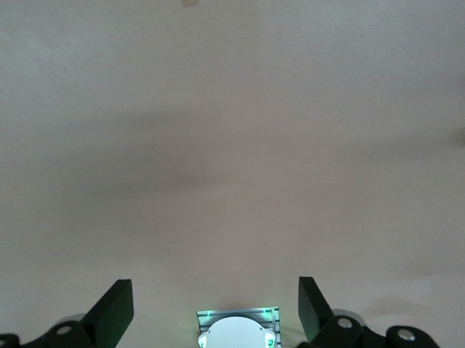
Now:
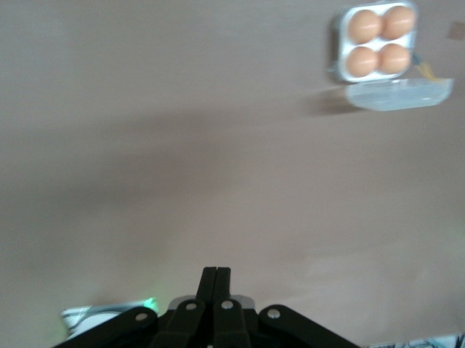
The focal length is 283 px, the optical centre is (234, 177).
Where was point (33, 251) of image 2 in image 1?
[184, 259]
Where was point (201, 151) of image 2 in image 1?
[353, 175]
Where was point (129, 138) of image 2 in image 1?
[291, 162]
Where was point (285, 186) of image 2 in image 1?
[423, 209]
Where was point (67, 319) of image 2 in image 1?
[198, 321]
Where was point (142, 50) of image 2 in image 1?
[319, 87]
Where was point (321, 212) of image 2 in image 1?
[454, 234]
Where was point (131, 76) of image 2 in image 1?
[305, 110]
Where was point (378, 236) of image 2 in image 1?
out of view
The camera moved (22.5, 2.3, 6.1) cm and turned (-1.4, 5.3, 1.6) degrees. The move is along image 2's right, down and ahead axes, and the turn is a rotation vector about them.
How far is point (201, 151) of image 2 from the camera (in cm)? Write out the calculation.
Same point in image 1: (353, 175)
Lens distortion: small
With the camera's turn undone = (353, 175) rotated by (1.4, -5.3, -1.6) degrees = (323, 165)
Disparity in x = 323 - 201 = 122 px
Pixels from centre = 323 - 234 = 89 px
Depth = (focal length · move right - pixels from centre · move ahead) / disparity = (283 · 22.5 - 89 · 6.1) / 122 = (6367.5 - 542.9) / 122 = 5824.6 / 122 = 47.7 cm
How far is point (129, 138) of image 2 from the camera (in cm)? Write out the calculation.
Same point in image 1: (291, 162)
Lens distortion: small
With the camera's turn undone = (291, 162) rotated by (1.4, -5.3, -1.6) degrees = (264, 154)
Disparity in x = 264 - 129 = 135 px
Pixels from centre = 264 - 234 = 30 px
Depth = (focal length · move right - pixels from centre · move ahead) / disparity = (283 · 22.5 - 30 · 6.1) / 135 = (6367.5 - 183) / 135 = 6184.5 / 135 = 45.8 cm
